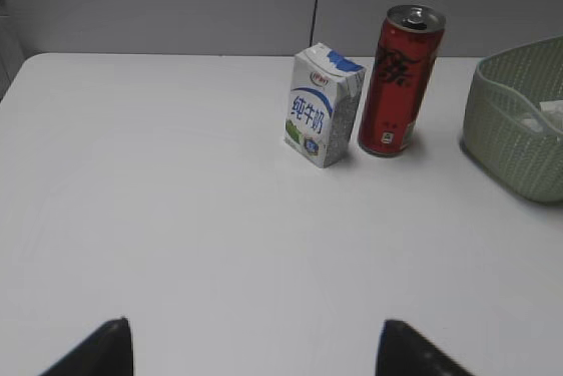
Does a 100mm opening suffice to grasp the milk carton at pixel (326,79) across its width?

Yes.

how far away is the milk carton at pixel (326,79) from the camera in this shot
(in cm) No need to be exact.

44cm.

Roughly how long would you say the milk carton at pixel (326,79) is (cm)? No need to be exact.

11cm.

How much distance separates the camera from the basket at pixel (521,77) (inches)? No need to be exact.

21in.

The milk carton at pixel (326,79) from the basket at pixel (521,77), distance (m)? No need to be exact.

0.25m.

